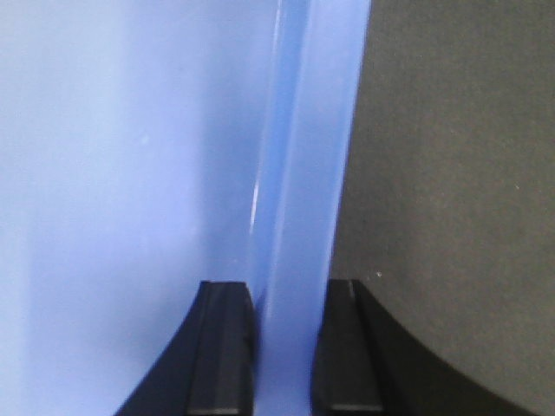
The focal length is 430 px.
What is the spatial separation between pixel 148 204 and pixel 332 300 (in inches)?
3.59

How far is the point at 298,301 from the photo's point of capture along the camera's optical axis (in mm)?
97

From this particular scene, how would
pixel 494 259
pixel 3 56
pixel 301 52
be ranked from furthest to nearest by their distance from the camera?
pixel 494 259 > pixel 3 56 > pixel 301 52

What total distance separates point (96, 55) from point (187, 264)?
3.32 inches

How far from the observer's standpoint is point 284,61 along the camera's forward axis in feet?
0.496

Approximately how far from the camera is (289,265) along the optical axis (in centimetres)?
9.9

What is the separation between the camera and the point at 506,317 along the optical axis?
27.1 cm

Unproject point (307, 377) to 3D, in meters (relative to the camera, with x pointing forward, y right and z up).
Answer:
(0.096, 0.007, -0.041)

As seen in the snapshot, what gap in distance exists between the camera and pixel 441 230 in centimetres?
27.3

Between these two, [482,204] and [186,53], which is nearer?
[186,53]

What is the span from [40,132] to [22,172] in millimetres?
16

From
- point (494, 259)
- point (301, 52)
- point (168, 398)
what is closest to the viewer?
point (168, 398)

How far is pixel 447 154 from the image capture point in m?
0.273

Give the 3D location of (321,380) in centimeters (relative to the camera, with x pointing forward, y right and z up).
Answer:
(7.9, 0.8, -3.4)

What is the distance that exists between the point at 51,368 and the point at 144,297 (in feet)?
0.148

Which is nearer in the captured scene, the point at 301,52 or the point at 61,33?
the point at 301,52

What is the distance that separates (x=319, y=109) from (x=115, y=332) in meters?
0.122

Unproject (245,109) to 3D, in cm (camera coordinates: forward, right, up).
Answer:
(16.2, -1.2, 3.2)

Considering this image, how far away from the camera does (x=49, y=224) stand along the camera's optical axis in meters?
0.163

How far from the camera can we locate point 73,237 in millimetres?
165

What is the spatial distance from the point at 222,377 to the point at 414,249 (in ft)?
0.706

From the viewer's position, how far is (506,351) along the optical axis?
0.269m

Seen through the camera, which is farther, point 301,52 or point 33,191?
point 33,191
